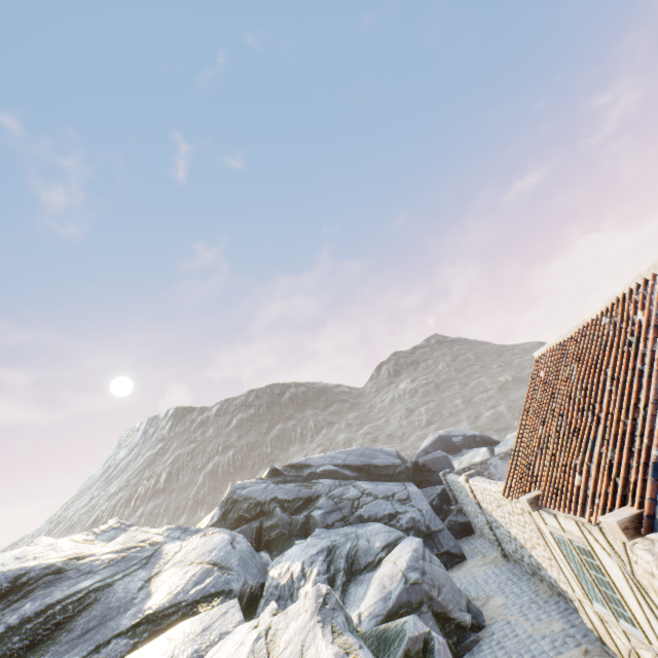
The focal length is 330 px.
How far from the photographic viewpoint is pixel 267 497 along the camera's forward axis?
18391 mm

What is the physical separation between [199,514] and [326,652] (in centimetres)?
8106

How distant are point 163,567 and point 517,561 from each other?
1226cm

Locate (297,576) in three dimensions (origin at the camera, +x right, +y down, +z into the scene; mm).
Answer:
(-1042, 8220, 10938)

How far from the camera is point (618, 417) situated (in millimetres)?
5227

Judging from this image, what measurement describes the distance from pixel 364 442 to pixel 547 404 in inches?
2516

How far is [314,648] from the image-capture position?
4.16 m

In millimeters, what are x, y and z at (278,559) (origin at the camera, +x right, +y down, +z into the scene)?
(-1987, 9011, 12844)

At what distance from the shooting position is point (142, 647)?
24.3ft

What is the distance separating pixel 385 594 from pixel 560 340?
8229 mm

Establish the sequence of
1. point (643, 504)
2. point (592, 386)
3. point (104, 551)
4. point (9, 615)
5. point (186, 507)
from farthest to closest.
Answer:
point (186, 507) → point (104, 551) → point (9, 615) → point (592, 386) → point (643, 504)

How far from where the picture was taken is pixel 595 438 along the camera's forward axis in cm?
566

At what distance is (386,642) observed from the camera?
16.4 feet

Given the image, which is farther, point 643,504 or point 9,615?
point 9,615

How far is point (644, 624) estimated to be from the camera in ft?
16.3

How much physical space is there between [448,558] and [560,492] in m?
11.2

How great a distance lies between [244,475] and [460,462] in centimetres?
6755

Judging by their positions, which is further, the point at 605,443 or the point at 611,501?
the point at 605,443

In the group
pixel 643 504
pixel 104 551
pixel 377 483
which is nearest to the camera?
pixel 643 504

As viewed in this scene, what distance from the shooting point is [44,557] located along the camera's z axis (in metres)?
11.4

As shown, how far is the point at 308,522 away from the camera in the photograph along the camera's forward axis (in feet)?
54.3

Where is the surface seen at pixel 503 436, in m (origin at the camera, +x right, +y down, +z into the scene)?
(24.70, 15.23, 46.62)

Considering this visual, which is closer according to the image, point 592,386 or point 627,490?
point 627,490
